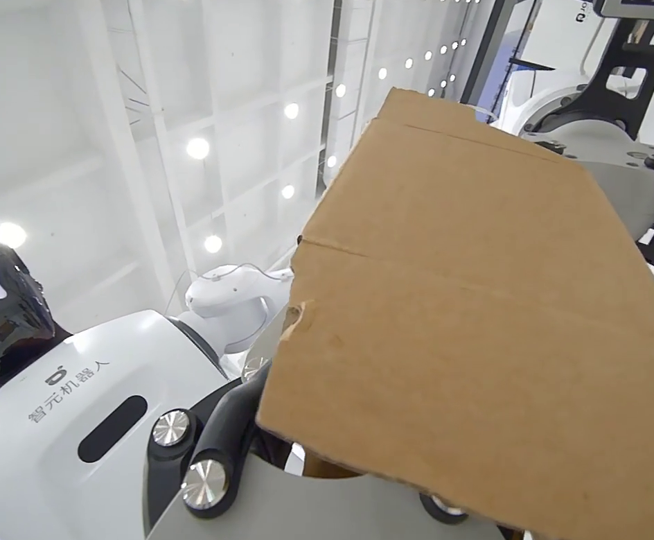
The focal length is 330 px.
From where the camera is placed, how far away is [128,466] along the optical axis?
0.31 meters

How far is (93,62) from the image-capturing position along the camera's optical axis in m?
2.31

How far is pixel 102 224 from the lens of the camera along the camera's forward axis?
3.10 m

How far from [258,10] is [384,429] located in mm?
4323

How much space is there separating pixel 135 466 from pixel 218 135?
3.80m

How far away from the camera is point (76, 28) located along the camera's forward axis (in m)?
2.20

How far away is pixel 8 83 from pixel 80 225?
1190 mm

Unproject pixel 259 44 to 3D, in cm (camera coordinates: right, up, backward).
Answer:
(-78.0, 243.2, -348.9)

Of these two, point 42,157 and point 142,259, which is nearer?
point 42,157

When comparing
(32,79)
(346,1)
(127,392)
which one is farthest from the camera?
(346,1)

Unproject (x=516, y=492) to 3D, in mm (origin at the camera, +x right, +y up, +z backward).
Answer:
(26, -32, -46)

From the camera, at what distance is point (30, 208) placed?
2638 millimetres

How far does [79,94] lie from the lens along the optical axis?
8.257ft

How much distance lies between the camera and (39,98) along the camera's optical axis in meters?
2.37

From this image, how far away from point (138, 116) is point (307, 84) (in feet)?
7.06

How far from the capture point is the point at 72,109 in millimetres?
2555

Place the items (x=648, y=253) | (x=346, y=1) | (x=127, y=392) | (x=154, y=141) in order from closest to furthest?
(x=648, y=253), (x=127, y=392), (x=154, y=141), (x=346, y=1)

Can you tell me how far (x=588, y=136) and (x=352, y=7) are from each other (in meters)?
5.11

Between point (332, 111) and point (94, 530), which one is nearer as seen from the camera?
point (94, 530)

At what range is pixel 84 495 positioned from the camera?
28.4cm

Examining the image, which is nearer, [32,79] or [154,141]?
[32,79]

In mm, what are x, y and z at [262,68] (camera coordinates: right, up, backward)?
(-781, 2253, -3640)

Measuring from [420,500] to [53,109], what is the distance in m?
3.44
